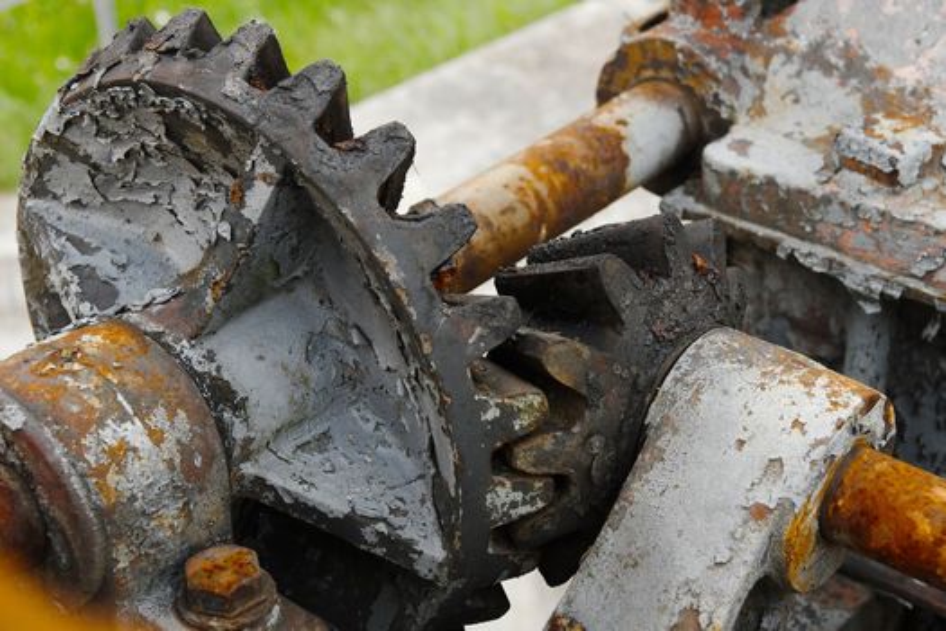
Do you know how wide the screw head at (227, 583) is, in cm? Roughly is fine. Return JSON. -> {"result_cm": 5}
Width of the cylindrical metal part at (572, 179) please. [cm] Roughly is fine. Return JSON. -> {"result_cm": 7}
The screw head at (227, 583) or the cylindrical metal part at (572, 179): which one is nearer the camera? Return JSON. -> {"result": "screw head"}
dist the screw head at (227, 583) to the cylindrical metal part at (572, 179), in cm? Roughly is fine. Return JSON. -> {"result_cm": 53}
